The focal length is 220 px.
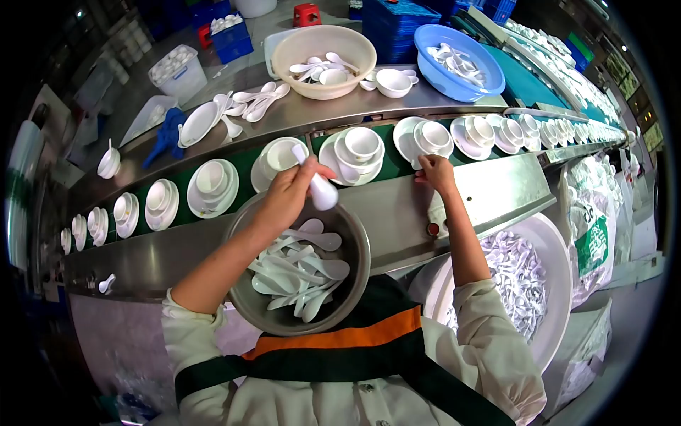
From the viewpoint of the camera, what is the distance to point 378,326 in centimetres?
25.8

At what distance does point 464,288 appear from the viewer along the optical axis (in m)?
0.326

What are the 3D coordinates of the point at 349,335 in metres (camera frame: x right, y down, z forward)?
(0.015, 0.177, 0.250)

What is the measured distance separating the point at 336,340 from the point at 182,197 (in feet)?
1.735

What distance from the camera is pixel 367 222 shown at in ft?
1.457

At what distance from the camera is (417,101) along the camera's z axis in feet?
1.894

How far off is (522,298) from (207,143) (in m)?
1.388

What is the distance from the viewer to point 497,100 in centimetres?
58.4

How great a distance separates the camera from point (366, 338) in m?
0.237

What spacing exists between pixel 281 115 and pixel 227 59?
2.125 meters

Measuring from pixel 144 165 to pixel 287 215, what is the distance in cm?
64.7

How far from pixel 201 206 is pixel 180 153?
20.0cm

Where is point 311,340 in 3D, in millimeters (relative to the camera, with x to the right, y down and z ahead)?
(-36, 182, 242)

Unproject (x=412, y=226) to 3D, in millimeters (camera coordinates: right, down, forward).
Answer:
(162, 54, 458)

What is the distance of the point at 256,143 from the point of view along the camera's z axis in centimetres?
55.4

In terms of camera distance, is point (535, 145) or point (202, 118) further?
point (535, 145)

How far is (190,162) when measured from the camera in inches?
19.96

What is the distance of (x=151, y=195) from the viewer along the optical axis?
435mm

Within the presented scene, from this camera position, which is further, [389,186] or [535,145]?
[535,145]

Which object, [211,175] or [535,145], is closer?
[211,175]

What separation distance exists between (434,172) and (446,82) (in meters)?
0.343
